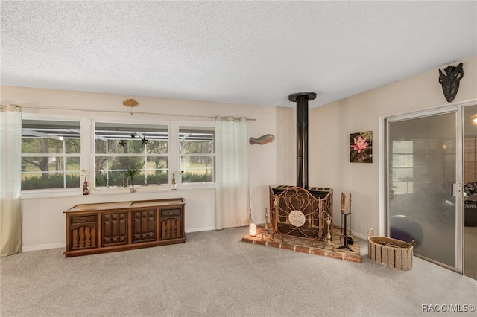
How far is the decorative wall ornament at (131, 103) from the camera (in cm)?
360.9
